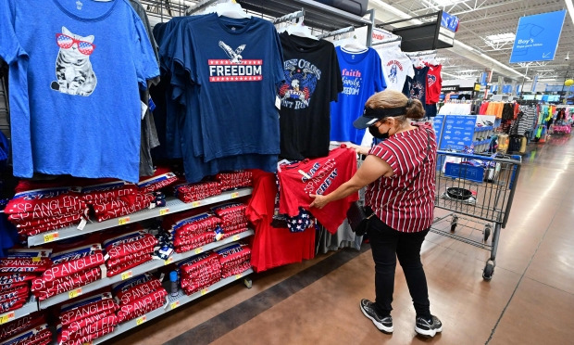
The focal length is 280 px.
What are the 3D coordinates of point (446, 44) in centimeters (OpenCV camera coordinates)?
(243, -194, 423)

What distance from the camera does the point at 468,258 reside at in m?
3.52

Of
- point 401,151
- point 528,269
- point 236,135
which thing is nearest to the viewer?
point 401,151

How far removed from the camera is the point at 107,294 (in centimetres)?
199

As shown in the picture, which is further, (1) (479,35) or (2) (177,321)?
(1) (479,35)

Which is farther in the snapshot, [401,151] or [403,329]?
[403,329]

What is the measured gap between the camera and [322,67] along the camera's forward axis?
2.45 m

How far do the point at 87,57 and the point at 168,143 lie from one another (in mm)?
682

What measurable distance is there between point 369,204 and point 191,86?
5.09 ft

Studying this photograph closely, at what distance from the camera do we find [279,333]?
2215 millimetres

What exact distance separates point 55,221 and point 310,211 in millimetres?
1854

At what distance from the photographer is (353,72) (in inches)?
113

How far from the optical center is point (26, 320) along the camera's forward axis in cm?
171

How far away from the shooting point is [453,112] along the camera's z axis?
8273 mm

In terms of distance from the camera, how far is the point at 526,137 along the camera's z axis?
1190 centimetres

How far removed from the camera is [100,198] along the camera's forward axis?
1.75 meters

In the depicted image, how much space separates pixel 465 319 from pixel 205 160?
259 centimetres

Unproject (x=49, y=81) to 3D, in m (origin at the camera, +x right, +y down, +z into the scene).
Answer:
(-1.18, -0.45, 1.38)

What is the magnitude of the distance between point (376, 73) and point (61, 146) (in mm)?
2744

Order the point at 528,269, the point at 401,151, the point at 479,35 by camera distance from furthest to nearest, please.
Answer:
1. the point at 479,35
2. the point at 528,269
3. the point at 401,151

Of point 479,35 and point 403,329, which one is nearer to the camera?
point 403,329

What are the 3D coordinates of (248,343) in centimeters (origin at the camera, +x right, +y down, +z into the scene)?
(-29, 130, 211)

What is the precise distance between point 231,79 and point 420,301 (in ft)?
7.43
